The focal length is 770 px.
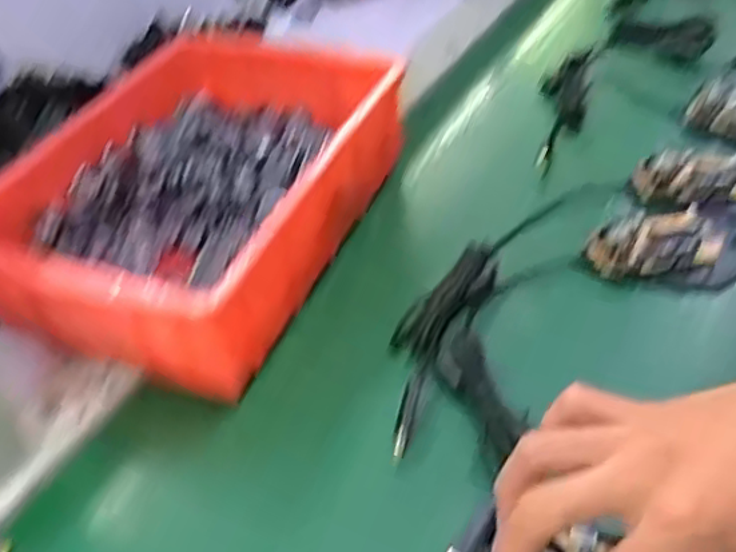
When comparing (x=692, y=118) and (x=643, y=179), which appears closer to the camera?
(x=643, y=179)

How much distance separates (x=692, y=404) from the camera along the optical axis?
1.071 ft

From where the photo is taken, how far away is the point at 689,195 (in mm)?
556

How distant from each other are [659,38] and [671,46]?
0.013m

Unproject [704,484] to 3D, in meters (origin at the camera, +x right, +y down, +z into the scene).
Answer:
(0.128, 0.079, 0.291)

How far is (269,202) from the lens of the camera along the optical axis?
531mm

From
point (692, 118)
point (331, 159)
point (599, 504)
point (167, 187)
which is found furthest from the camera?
point (692, 118)

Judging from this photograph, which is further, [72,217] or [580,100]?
[580,100]

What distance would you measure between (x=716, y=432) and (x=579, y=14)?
60.9 centimetres

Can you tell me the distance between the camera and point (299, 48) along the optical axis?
1.980ft

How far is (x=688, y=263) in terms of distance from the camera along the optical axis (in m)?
0.500

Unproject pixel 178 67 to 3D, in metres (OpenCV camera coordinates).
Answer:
(-0.154, -0.169, 0.636)

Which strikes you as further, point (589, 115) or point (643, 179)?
point (589, 115)

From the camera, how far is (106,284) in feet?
1.341

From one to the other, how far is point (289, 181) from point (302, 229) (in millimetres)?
77

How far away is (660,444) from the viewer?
0.311 m

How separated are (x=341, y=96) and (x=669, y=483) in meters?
0.410

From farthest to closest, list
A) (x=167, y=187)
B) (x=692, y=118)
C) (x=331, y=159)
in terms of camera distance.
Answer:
(x=692, y=118), (x=167, y=187), (x=331, y=159)

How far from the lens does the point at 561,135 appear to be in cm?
65.2

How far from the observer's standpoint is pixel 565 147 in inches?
25.87

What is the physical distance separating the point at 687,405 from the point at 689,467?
35mm

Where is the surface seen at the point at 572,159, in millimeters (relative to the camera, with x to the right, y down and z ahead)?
(174, -99, 662)

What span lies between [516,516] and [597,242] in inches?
9.41
